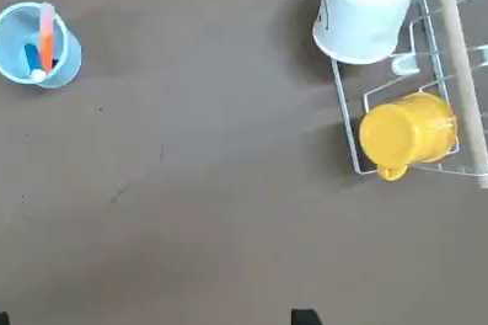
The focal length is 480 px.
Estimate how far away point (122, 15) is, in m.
0.62
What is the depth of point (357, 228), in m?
0.63
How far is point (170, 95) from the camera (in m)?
0.62
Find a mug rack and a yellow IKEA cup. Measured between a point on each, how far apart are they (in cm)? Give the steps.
Mug rack: at (443, 1), depth ≈ 45.5 cm
Yellow IKEA cup: at (409, 131), depth ≈ 45.9 cm
Gap in the image plane ≈ 12.8 cm
Depth gap = 45.9 − 45.5 = 0.4 cm
Distance = √(gap in the image plane² + depth gap²) = √(12.8² + 0.4²) = 12.8 cm
